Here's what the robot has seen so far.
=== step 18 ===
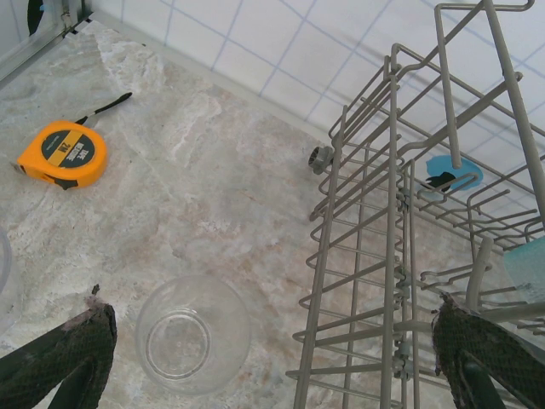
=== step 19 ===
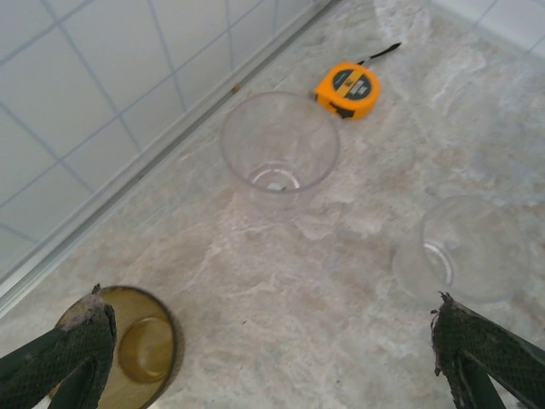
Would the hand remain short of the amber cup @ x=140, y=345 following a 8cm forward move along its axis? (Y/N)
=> Y
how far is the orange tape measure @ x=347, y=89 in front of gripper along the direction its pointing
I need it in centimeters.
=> It's 28.7cm.
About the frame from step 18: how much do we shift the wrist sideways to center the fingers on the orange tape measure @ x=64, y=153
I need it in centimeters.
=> About 18.3cm to the left.
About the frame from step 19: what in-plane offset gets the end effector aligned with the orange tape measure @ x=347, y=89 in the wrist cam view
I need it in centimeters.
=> Adjust 7.4cm to the right and 2.3cm up.
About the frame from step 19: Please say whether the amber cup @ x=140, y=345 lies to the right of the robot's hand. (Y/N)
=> N
